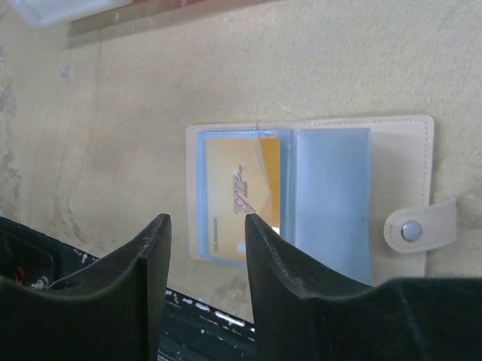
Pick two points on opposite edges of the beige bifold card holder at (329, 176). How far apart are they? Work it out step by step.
Physical span ≈ 16.1 cm
Edge pixels: (188, 209), (429, 198)
Apparent span = √((429 - 188)² + (209 - 198)²) = 241 px
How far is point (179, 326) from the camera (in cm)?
28.3
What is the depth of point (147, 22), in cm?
26.9
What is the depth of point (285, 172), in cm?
21.3
